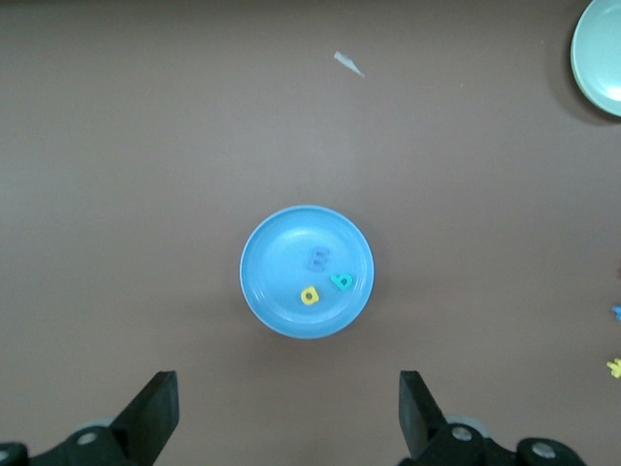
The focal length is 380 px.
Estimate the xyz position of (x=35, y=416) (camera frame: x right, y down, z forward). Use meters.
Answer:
(-0.434, 0.279, 0.582)

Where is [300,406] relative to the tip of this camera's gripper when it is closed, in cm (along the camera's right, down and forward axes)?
(-1.1, 20.5, 42.8)

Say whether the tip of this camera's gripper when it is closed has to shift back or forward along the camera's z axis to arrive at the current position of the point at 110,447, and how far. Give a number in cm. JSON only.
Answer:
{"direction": "back", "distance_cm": 6.5}

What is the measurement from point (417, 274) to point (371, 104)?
26.8cm

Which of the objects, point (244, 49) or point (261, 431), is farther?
point (261, 431)

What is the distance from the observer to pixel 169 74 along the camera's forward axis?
0.552m

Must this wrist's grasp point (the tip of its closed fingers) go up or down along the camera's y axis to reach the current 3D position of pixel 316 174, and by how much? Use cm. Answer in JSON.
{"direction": "up", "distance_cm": 15.7}

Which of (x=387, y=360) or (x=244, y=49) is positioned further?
(x=387, y=360)

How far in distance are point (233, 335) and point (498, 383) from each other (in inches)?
16.88

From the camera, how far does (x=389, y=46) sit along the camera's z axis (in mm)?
557

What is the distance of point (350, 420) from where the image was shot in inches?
23.46

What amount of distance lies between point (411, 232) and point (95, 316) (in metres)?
0.503

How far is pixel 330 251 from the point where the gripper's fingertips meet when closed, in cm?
41.1

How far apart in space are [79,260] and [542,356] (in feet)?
2.431

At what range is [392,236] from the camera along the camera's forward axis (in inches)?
22.75

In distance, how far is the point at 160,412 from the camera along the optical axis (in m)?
0.133

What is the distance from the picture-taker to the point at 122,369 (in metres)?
0.581

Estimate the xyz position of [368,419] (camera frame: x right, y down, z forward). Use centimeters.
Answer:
(8.7, 29.1, 59.6)

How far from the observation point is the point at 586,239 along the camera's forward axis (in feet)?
1.923

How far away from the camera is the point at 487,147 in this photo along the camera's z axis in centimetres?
57.2

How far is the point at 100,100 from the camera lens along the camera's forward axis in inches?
21.73

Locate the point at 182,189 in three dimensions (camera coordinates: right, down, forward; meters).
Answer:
(-0.196, -0.071, 0.564)

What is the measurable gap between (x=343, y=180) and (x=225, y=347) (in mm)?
314

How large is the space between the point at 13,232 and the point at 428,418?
0.665 metres
